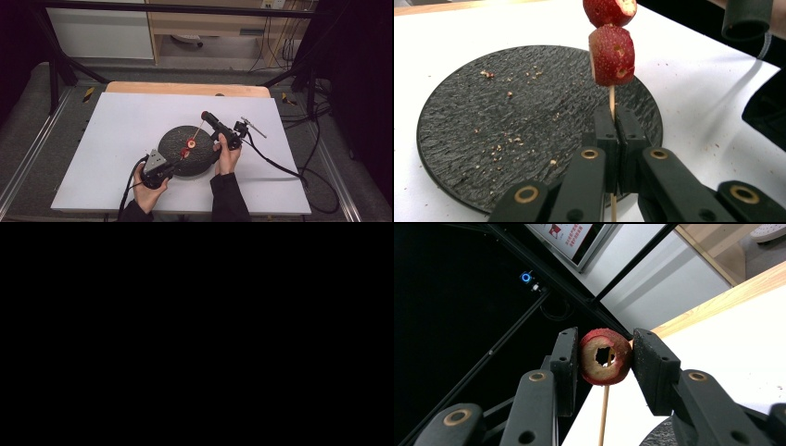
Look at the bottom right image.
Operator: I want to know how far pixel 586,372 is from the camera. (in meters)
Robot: 0.11 metres
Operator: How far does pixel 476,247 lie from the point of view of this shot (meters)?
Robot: 1.39 metres
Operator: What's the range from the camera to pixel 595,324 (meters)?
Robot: 1.62 metres
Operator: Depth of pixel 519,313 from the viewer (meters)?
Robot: 1.42 metres
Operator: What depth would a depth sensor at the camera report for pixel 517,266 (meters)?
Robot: 1.52 metres
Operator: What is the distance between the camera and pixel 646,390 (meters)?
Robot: 0.09 metres
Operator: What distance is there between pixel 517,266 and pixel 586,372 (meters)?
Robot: 1.60 metres
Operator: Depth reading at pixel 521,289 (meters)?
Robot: 1.49 metres
